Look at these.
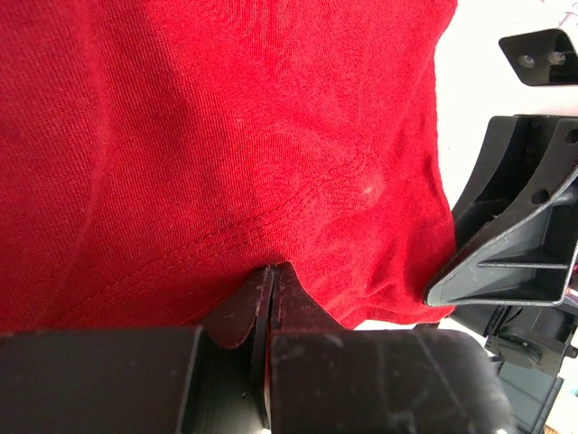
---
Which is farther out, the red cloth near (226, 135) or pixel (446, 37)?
Pixel (446, 37) sits farther back.
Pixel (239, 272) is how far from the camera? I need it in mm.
I'd estimate 128 millimetres.
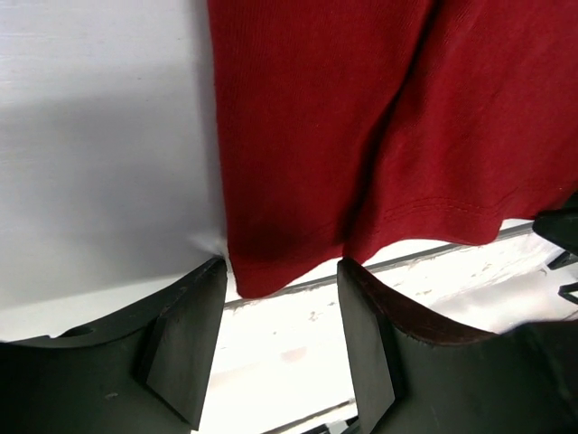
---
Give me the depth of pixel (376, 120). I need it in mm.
Approximately 112 millimetres.
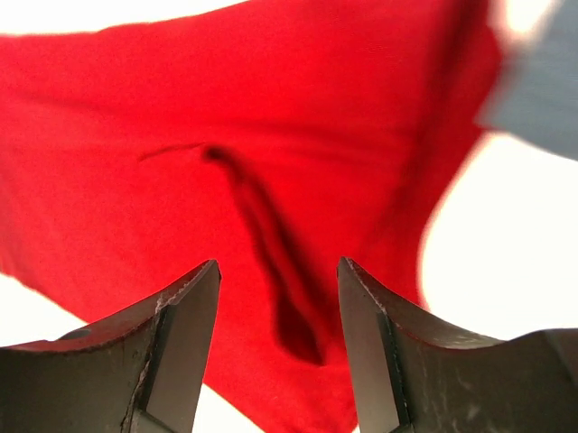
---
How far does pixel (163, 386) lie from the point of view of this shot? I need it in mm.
Roughly 85 millimetres.
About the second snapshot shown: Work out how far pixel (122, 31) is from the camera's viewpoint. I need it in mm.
The depth is 72 millimetres.
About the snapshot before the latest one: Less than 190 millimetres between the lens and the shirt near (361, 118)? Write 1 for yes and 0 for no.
1
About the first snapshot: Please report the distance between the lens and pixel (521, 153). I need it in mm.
I'd estimate 207 millimetres.
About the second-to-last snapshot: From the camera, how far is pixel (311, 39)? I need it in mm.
Looks like 84 millimetres.
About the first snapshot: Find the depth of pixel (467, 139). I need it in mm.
Roughly 279 millimetres.
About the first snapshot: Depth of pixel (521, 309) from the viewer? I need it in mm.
The camera is 422 millimetres from pixel (521, 309).
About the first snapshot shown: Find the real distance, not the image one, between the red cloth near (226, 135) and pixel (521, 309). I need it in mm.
Approximately 453 millimetres.
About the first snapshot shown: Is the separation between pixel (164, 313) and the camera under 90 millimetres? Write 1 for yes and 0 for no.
0
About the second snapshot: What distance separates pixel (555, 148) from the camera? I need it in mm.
Depth: 164 millimetres.
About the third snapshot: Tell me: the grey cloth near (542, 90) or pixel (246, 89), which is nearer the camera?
Pretty sure it's the grey cloth near (542, 90).
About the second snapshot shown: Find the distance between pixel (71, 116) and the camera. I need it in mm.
That's 81 millimetres.
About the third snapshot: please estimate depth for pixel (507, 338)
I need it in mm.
199 millimetres, roughly.
